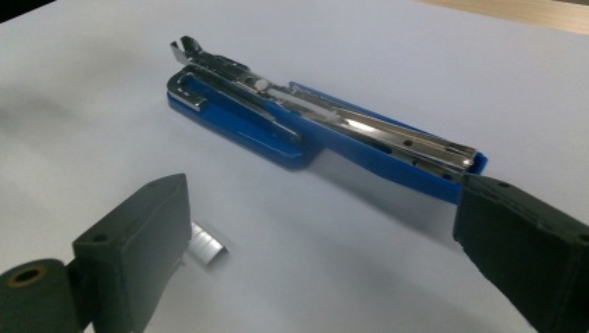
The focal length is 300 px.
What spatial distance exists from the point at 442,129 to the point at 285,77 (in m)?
0.123

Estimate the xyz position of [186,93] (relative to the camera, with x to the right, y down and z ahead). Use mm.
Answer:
(-77, -52, 215)

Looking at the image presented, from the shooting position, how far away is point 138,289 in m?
0.064

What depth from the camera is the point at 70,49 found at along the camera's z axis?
315 mm

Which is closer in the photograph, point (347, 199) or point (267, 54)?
point (347, 199)

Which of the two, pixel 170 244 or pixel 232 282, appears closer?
pixel 170 244

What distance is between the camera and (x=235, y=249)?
0.507 feet

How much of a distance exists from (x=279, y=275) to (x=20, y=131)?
24.3cm

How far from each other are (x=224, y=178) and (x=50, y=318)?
135 mm

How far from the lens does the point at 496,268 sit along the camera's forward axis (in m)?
0.075

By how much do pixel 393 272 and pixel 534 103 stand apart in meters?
0.151

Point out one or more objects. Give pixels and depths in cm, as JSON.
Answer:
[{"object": "stapler", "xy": [313, 132], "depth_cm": 16.4}]

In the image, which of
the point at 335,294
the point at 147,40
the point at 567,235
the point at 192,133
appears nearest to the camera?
the point at 567,235

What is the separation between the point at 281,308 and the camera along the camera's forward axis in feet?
0.440

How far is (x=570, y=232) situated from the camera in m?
0.060

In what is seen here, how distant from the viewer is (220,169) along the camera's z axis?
188mm

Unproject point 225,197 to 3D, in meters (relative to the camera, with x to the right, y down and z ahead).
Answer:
(-0.039, 0.018, 0.175)

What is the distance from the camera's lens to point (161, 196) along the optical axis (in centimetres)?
7.7
